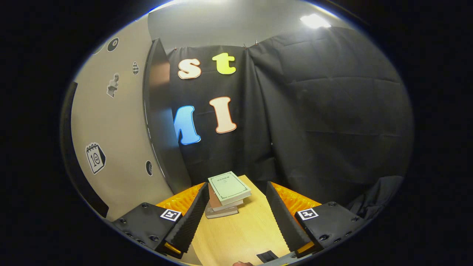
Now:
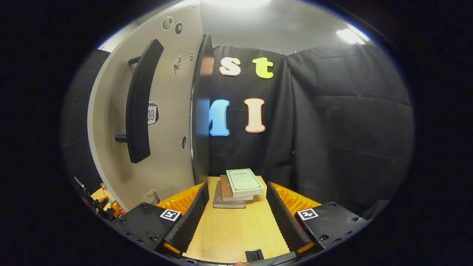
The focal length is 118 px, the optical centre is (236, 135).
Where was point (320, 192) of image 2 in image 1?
[310, 179]
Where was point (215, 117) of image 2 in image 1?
[182, 125]
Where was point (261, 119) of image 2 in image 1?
[230, 117]
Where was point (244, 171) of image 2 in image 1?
[226, 175]
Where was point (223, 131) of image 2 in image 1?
[194, 138]
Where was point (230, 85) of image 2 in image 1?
[191, 88]
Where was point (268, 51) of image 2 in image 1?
[228, 45]
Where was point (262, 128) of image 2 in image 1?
[233, 126]
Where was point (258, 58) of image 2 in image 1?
[218, 55]
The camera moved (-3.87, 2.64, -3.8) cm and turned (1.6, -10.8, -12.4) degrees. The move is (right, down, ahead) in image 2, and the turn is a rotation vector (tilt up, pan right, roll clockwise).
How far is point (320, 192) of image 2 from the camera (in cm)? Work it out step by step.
In image 1: (310, 179)
Lens distortion: too large to triangulate
Depth by eye ≈ 53.6 cm
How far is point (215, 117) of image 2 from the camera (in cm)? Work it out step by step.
In image 1: (182, 125)
Lens distortion: too large to triangulate
Depth by eye ≈ 80.3 cm
